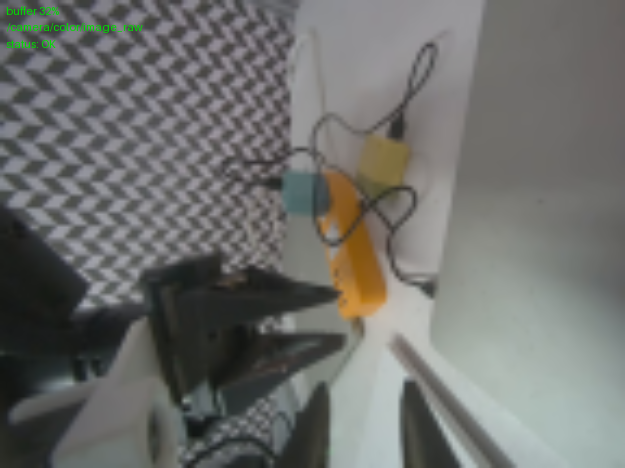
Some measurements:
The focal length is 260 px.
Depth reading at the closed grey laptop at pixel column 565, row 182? ~9.8 centimeters
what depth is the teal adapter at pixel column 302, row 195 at ~27.5 centimeters
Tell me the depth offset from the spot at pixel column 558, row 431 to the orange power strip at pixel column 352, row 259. ~14.7 centimeters
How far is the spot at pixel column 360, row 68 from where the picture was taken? ~26.3 centimeters
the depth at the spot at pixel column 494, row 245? ~12.6 centimeters
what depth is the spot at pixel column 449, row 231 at ~15.1 centimeters
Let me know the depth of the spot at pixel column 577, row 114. ~9.5 centimeters
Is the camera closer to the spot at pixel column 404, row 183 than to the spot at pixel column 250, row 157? yes
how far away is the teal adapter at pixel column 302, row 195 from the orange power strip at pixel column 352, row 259 ~8.2 centimeters
